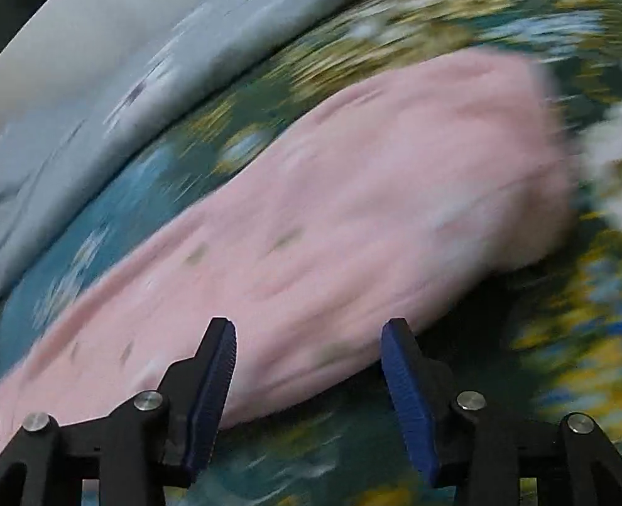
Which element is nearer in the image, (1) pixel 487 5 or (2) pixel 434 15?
(1) pixel 487 5

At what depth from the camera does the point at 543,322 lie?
176mm

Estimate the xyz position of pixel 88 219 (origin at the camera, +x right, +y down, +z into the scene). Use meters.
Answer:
(-0.406, -0.057, 0.617)

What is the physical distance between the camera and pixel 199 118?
0.576 m

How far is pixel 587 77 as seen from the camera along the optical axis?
23.1 centimetres

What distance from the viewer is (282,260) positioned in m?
0.247

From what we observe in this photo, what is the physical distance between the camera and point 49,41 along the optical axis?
130.8cm

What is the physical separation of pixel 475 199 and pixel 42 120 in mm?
1627

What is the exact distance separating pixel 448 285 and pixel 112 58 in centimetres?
191.6

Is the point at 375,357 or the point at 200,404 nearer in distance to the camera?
the point at 200,404

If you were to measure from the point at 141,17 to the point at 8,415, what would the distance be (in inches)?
67.80

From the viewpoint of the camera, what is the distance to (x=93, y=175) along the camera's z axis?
0.631 meters

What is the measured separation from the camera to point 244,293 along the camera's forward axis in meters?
0.253

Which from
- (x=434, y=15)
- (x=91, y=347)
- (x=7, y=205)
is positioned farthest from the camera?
(x=7, y=205)

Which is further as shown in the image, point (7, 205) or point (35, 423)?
point (7, 205)

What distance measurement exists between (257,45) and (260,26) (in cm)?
3.5

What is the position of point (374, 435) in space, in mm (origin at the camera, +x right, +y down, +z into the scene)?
(35, 100, 192)

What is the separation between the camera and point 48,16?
1.225 meters

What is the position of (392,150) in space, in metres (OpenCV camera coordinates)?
(0.045, -0.055, 0.201)

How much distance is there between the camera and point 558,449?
0.064 metres

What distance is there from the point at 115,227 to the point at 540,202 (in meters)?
0.540

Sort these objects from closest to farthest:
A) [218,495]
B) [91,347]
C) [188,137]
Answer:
[218,495], [91,347], [188,137]

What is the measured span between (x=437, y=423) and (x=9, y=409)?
576 millimetres
